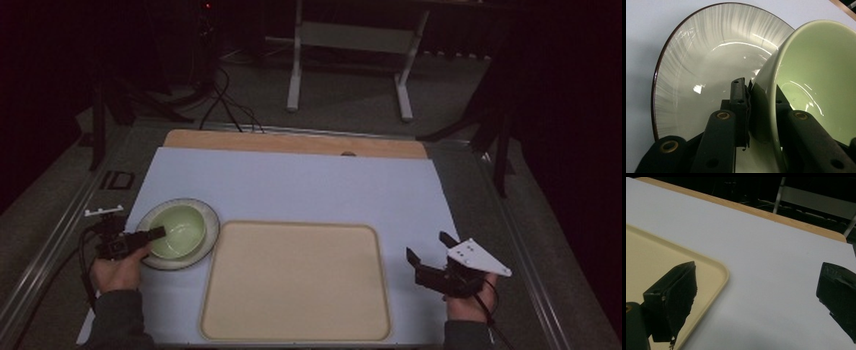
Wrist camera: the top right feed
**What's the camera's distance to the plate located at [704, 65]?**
4.9 inches

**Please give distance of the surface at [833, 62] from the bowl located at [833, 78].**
0.8 inches

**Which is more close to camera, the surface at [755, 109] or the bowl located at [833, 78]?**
the surface at [755, 109]

